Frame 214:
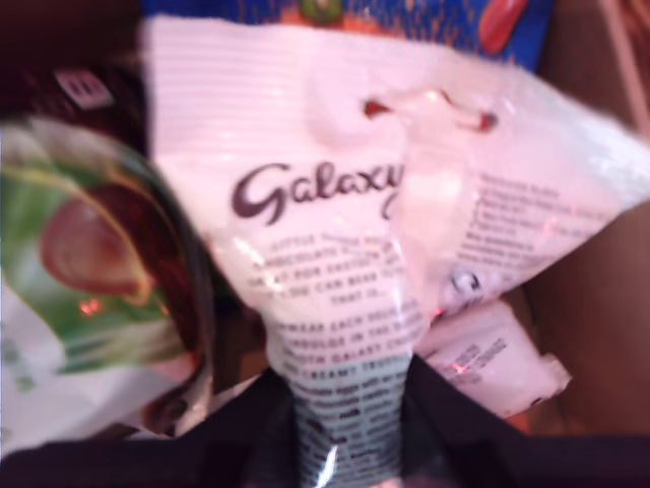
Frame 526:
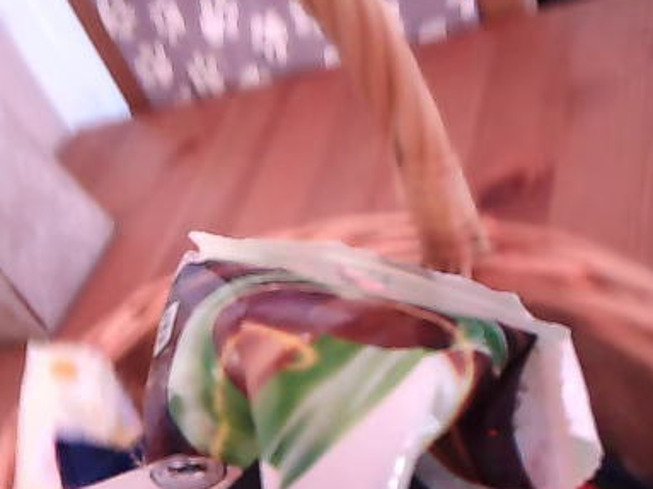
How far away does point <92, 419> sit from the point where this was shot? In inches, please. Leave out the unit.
8.1
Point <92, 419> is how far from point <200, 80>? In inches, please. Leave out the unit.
17.2
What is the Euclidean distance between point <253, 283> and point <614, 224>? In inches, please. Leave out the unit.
9.6
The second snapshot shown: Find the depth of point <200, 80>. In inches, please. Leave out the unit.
23.9
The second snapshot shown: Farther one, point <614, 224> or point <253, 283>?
point <614, 224>
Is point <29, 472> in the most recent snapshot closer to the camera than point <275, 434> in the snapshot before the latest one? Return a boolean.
False
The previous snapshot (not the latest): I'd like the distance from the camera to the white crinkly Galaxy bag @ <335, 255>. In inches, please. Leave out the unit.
3.5
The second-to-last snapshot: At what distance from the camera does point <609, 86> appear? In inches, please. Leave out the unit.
4.8
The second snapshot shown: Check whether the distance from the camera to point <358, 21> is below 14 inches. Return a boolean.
True
